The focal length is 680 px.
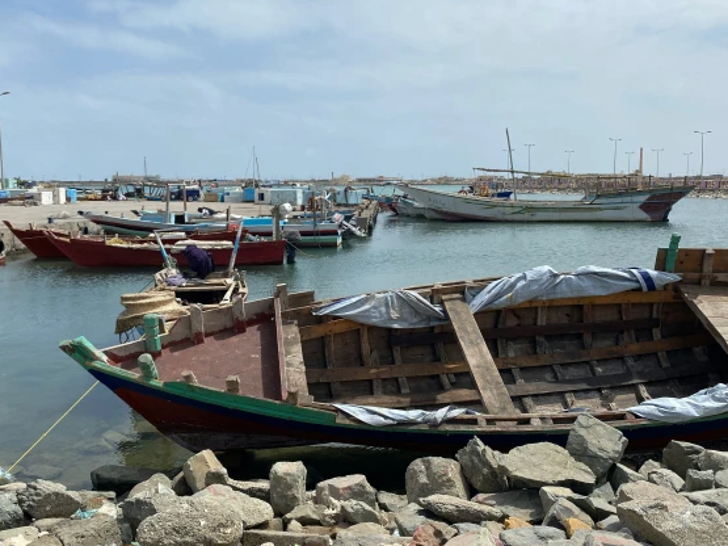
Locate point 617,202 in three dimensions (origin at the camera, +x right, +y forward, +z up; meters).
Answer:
(20.81, 56.73, 5.80)

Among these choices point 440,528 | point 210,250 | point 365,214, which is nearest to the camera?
point 440,528

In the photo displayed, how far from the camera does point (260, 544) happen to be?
5945 millimetres

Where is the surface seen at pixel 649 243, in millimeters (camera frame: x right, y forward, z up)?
(18177, 44037, 1897)

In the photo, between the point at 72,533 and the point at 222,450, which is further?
the point at 222,450

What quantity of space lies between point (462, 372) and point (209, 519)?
537 centimetres

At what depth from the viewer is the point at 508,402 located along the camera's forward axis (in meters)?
8.60

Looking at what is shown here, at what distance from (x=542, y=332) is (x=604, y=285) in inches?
46.3

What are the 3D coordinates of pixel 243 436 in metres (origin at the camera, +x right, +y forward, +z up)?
(-1.51, 8.46, -2.03)

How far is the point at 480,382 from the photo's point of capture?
8.87 metres

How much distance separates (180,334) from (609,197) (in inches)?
2083

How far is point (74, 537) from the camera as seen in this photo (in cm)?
611

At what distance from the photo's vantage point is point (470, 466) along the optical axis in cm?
730

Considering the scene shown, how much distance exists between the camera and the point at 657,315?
11106 mm

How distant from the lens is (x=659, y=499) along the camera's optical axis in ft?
19.1

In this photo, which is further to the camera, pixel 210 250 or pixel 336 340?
pixel 210 250

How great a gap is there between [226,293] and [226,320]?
6.33 metres

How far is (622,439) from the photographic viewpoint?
7.70 m

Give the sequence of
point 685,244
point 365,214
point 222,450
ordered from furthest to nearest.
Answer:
point 365,214 > point 685,244 > point 222,450

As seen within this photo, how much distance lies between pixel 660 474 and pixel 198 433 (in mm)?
5369

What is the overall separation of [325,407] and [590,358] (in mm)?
4684

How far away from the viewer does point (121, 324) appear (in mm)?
11296

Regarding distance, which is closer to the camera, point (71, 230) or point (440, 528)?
point (440, 528)
